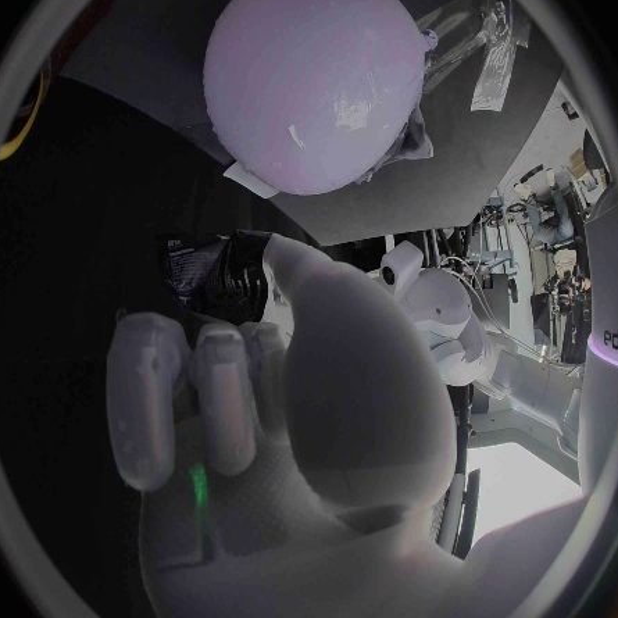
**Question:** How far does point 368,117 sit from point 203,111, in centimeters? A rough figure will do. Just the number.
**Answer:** 24

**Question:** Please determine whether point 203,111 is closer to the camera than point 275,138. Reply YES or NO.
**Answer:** NO

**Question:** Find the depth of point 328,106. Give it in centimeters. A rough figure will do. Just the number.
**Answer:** 8

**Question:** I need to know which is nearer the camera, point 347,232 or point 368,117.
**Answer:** point 368,117

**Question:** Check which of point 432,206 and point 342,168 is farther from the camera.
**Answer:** point 432,206

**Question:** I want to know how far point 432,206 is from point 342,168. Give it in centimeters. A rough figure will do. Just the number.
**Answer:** 48

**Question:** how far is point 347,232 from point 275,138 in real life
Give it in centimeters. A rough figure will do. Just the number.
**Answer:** 56

